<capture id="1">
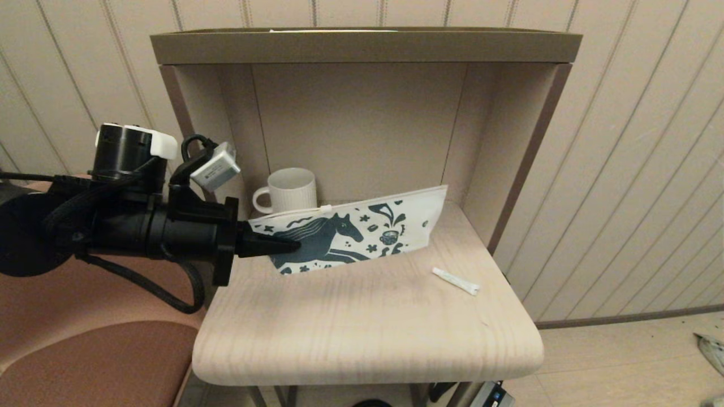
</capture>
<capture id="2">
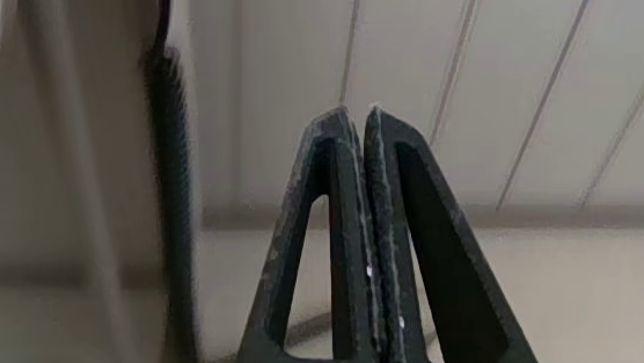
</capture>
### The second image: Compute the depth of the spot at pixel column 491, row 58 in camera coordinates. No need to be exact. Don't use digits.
Eighty-five centimetres

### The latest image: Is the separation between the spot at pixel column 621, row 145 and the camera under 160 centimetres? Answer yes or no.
Yes

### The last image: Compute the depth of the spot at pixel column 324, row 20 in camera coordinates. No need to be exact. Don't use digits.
Seventy-nine centimetres

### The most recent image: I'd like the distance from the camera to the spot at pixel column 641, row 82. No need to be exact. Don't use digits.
Eighty-nine centimetres

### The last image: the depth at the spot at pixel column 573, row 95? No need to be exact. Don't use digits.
Ninety centimetres

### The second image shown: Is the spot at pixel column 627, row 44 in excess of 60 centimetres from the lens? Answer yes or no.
Yes

